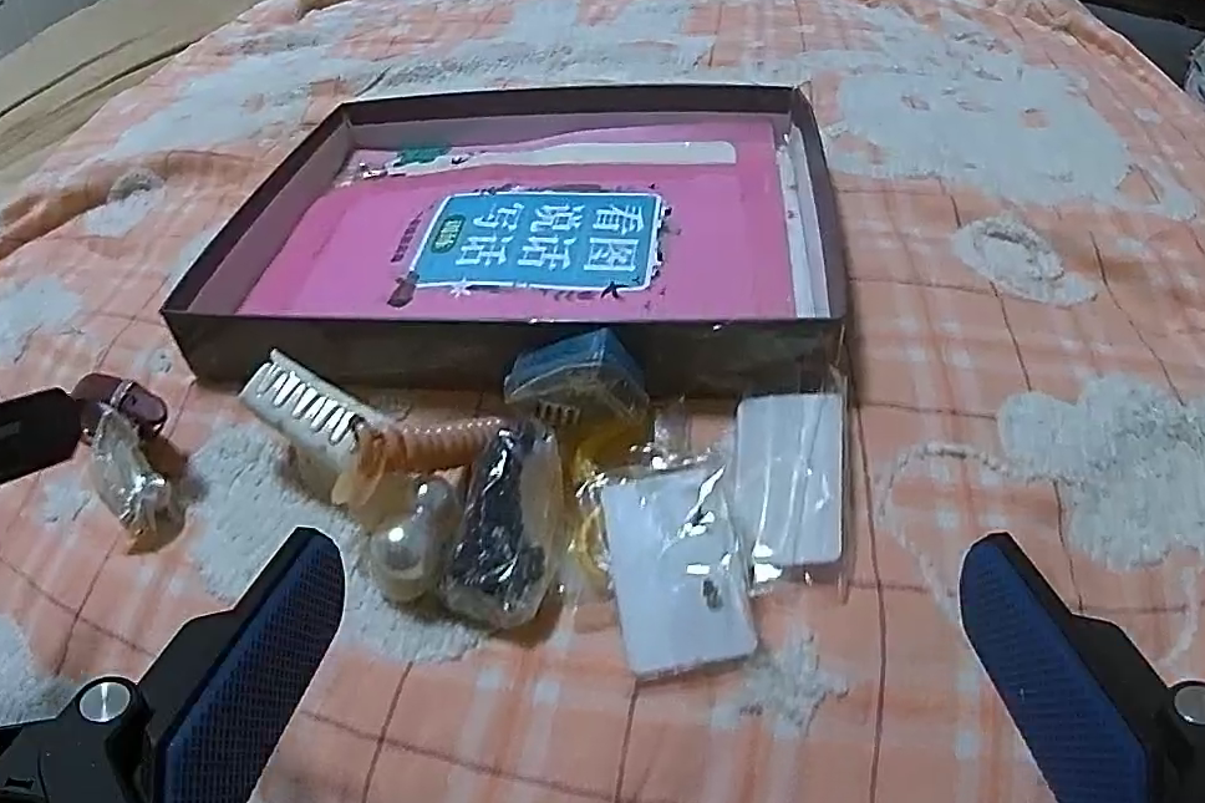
Operator: Can you see whether the white earring card @ (x=685, y=595) or the white comb clip @ (x=305, y=415) is farther from the camera?
Robot: The white comb clip
Operator: For a two-finger grasp, how wide is the white earring card @ (x=685, y=595)?
Robot: About 1.7 inches
Operator: Length of the straight line joining the shallow dark box @ (x=212, y=321) and the white earring card @ (x=685, y=595)?
Robot: About 9.2 inches
